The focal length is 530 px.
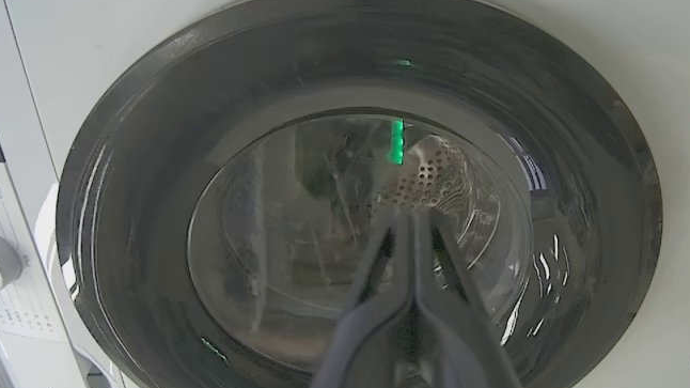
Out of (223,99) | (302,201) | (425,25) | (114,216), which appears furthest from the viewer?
(302,201)

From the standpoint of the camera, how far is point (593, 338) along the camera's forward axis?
0.447 metres

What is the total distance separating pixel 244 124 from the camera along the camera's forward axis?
1.197ft

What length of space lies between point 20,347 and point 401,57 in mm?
460

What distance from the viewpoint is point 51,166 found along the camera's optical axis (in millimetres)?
412

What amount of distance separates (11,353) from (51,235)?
0.555 feet

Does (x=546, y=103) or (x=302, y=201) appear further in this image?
(x=302, y=201)

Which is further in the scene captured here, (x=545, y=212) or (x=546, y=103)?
(x=545, y=212)

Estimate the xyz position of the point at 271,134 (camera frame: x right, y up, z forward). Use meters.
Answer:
(-0.052, 0.043, 0.378)

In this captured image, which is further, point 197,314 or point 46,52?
point 197,314

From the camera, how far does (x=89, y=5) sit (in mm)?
339

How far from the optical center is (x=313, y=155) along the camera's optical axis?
1.426ft

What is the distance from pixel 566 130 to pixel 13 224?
0.428m

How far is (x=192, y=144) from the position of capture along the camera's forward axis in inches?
14.55

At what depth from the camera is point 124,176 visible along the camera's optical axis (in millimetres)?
370

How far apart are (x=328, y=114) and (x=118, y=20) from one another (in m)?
0.147

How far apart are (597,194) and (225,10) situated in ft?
0.905

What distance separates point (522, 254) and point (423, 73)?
196mm

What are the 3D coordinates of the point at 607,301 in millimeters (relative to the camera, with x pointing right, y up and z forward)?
(212, -88, 423)

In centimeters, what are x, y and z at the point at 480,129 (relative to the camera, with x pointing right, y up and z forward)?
(9.0, 4.3, 35.0)

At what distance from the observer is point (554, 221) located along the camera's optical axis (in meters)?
0.387

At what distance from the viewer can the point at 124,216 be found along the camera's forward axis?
1.293 feet

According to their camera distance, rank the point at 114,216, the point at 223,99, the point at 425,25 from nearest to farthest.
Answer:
the point at 425,25 → the point at 223,99 → the point at 114,216
